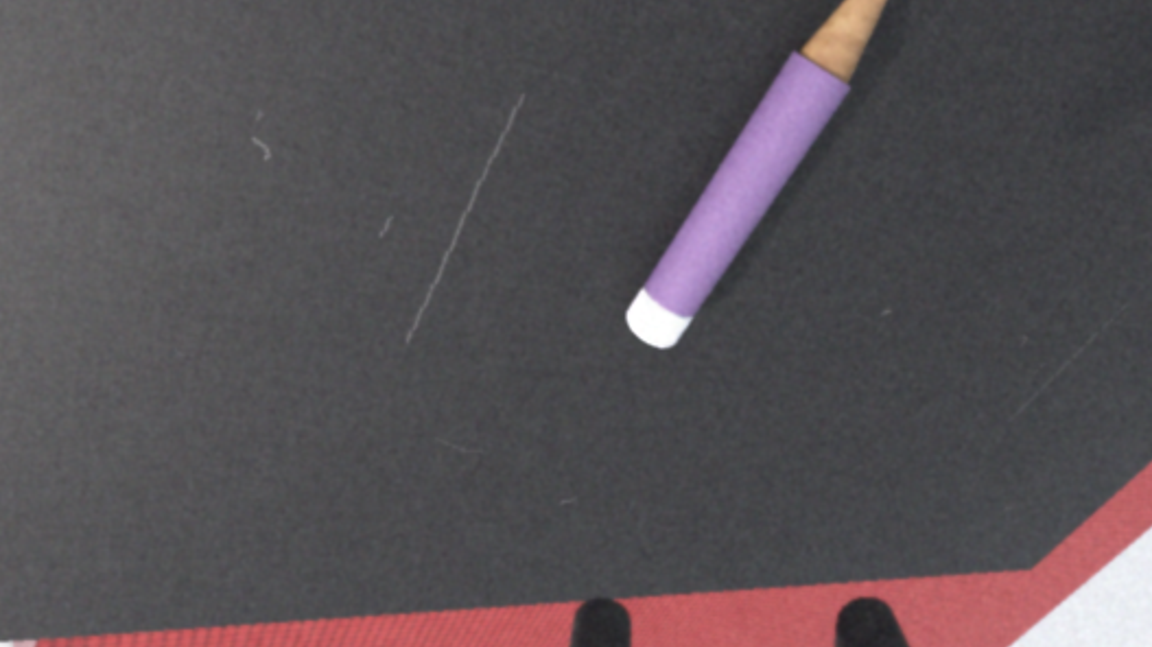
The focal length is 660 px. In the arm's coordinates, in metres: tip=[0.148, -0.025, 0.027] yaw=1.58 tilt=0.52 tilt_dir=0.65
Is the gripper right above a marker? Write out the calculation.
Marker: at (763, 158)
Going straight down, the gripper lands at: (565, 235)
Error right in the picture ≈ 0.046 m
Error up in the picture ≈ 0.021 m
Picture right, in the arm's axes = (cos(yaw), sin(yaw)) = (cos(1.58), sin(1.58)) = (-0.009, 1.000)
Picture up, in the arm's axes = (-sin(yaw), cos(yaw)) = (-1.000, -0.009)
Move = error right × picture right + error up × picture up = 0.046 × (-0.009, 1.000) + 0.021 × (-1.000, -0.009) = (-0.021, 0.046) m
Goal = tip + move = (0.148, -0.025) + (-0.021, 0.046) = (0.127, 0.021) m
Length of the move = √((-0.021)² + 0.046²) = 0.051 m
Lined up (within 0.02 m)? 0.051 ≥ 0.02, so no
